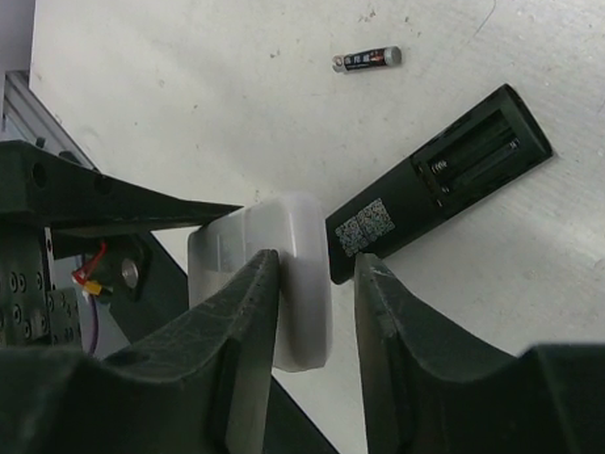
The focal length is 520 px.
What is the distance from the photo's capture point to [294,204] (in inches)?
6.19

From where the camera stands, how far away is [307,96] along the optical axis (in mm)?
327

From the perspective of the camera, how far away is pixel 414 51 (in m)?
0.268

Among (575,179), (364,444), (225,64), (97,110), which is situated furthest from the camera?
(97,110)

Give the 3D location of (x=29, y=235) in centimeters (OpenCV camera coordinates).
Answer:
(-9.3, 0.3, 18.0)

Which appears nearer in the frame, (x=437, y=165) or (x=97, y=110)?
(x=437, y=165)

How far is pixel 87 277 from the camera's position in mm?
557

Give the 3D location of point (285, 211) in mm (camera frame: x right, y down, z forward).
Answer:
(-5, -5, 159)

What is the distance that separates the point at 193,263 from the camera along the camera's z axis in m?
0.256

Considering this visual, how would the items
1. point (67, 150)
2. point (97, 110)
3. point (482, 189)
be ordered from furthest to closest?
point (67, 150) > point (97, 110) > point (482, 189)

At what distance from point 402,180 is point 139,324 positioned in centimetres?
36.5

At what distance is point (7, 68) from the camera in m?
0.691

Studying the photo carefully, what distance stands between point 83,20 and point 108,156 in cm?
14.2

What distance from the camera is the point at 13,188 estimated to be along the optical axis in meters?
0.150

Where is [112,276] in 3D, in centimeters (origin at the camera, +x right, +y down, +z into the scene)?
(-19.8, 5.1, 55.1)

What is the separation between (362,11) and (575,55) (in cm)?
12.2

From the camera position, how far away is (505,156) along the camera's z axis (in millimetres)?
234

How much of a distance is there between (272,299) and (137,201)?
0.309ft

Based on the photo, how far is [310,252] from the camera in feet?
0.506

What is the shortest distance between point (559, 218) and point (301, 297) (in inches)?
5.64

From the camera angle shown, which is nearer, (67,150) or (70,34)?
(70,34)

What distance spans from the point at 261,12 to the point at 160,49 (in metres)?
0.132

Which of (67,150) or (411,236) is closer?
(411,236)
